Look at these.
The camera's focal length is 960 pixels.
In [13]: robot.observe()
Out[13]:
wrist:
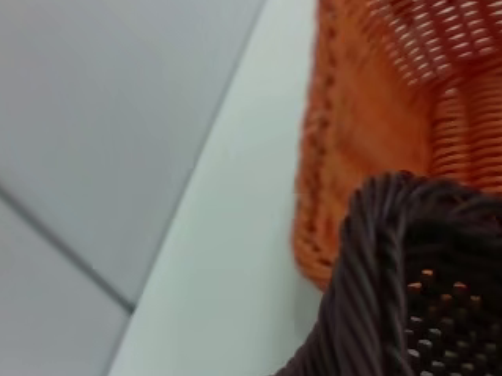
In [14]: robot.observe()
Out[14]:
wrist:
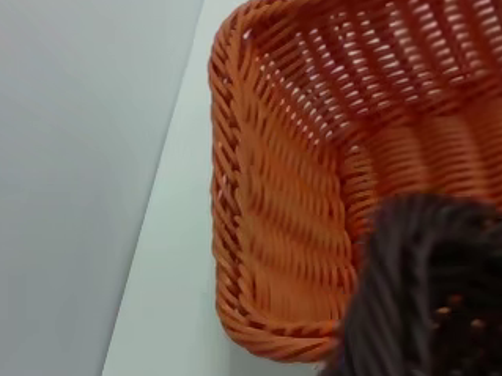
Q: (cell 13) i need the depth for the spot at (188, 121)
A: 573 mm.
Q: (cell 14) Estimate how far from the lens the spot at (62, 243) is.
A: 486 mm.
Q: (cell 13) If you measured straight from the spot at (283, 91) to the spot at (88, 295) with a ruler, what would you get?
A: 172 mm.
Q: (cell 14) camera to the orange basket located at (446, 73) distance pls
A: 478 mm.
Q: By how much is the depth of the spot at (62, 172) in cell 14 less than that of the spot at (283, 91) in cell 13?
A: 87 mm.
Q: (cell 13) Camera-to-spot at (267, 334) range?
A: 485 mm.
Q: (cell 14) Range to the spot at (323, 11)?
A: 477 mm.
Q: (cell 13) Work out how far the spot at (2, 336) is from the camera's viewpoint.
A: 455 mm.
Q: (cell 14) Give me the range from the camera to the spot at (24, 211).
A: 461 mm.
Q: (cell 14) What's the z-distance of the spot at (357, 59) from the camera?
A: 484 mm.
